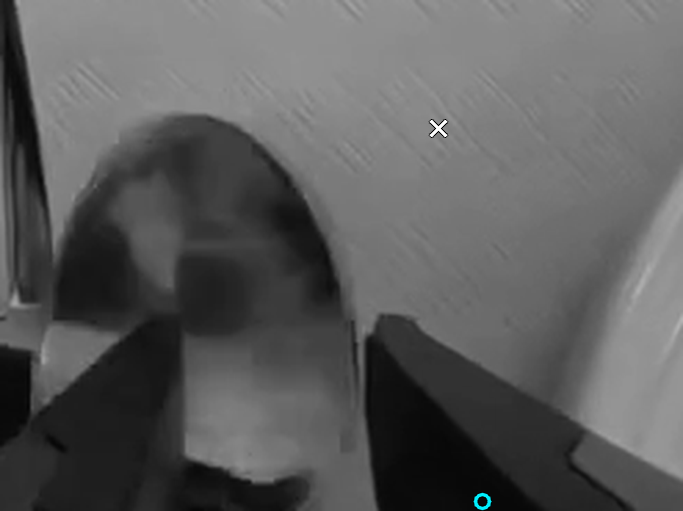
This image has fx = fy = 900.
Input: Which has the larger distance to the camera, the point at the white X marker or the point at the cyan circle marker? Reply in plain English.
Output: When the point at the white X marker and the point at the cyan circle marker are compared by camera distance, the farther is the point at the white X marker.
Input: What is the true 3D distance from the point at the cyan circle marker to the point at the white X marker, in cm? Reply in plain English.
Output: The actual distance between the point at the cyan circle marker and the point at the white X marker is close to 7.4 cm.
